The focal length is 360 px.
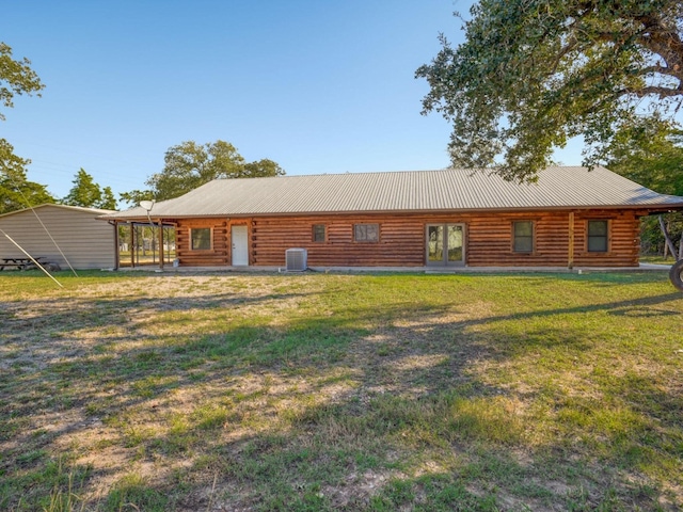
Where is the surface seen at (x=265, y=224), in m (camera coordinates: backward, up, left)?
(-16.94, 1.49, 3.62)

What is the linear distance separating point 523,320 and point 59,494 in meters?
6.37

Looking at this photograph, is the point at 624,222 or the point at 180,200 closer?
the point at 624,222

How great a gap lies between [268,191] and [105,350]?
15825 mm

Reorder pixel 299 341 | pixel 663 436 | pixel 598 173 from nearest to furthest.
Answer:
pixel 663 436 → pixel 299 341 → pixel 598 173

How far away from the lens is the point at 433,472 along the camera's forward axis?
218cm

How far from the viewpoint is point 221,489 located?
205 centimetres

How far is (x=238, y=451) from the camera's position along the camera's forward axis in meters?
2.43

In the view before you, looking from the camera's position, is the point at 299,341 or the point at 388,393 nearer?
the point at 388,393

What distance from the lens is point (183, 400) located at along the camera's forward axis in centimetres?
326

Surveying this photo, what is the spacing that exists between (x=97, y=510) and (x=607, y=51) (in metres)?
7.53

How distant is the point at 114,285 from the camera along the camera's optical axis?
11594 millimetres

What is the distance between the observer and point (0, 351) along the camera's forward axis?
468 cm

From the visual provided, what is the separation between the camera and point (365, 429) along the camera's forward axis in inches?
106

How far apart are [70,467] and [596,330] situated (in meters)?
6.54

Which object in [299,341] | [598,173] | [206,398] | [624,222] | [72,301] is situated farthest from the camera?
[598,173]

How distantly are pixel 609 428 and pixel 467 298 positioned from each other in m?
5.83

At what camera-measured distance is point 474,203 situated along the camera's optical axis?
49.8ft

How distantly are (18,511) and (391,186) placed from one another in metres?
18.3

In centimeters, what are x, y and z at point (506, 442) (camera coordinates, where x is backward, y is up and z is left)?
(-252, -131, -116)

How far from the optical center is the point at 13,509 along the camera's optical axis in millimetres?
1911

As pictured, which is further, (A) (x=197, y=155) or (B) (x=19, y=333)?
(A) (x=197, y=155)

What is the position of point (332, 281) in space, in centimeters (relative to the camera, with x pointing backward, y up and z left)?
(-1178, -83, 30)
